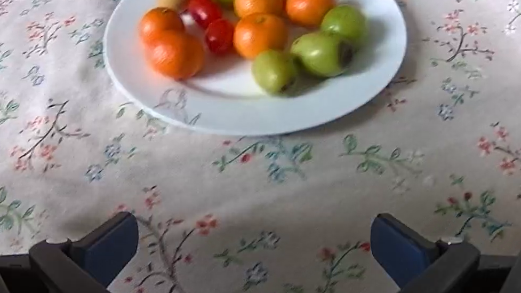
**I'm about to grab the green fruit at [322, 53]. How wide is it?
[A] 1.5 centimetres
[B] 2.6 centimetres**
B

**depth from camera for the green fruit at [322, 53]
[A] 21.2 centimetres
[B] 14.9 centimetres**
A

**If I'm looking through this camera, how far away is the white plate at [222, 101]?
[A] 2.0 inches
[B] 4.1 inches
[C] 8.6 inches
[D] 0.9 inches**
C

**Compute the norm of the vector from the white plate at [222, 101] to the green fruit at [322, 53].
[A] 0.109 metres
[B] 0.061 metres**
B

